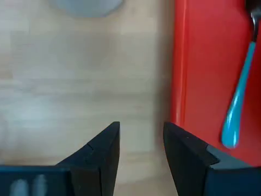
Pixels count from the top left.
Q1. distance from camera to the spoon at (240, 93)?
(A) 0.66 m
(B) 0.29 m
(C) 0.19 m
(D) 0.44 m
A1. (C) 0.19 m

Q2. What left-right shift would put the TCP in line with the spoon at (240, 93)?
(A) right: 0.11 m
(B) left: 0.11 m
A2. (A) right: 0.11 m

